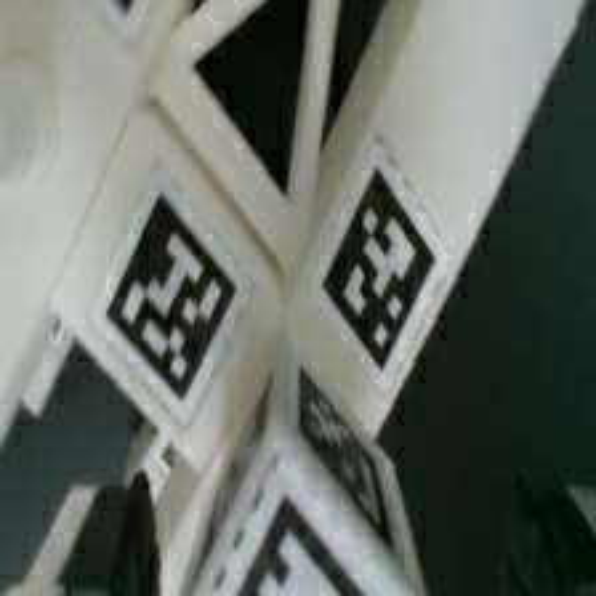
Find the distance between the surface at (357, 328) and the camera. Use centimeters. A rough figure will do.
10
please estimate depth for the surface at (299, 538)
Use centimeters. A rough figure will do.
6
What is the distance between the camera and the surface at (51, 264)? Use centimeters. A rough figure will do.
9
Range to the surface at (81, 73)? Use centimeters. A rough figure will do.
8
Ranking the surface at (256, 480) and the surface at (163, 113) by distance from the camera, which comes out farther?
surface at (163, 113)
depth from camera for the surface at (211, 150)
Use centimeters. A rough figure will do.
9
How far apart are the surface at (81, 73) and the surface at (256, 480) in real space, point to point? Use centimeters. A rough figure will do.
6
